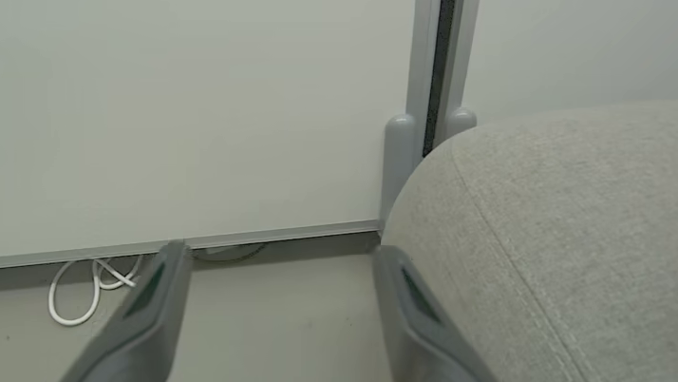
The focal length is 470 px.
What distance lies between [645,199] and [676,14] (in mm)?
511

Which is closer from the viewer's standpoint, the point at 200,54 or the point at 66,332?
the point at 200,54

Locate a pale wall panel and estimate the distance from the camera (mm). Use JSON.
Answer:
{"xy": [61, 67], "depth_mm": 517}

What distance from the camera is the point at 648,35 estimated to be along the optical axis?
0.63m

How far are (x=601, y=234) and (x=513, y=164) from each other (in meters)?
0.08

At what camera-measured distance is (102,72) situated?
1.733 feet

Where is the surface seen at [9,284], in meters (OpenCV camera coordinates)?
(-0.535, 0.150, 0.689)

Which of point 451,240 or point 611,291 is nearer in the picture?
point 611,291

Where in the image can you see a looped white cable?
[85,289]

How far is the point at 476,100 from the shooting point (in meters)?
0.64

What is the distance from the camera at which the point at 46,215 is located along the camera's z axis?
0.61 m

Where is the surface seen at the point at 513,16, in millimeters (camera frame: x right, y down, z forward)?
(203, -204, 590)

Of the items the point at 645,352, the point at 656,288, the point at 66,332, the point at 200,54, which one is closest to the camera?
the point at 645,352

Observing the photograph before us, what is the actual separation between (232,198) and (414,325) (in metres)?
0.59

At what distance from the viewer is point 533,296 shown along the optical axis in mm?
210

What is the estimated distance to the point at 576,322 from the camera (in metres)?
0.19

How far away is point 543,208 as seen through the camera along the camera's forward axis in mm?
251

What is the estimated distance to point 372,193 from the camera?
68.5 centimetres

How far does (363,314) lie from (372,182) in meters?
0.19
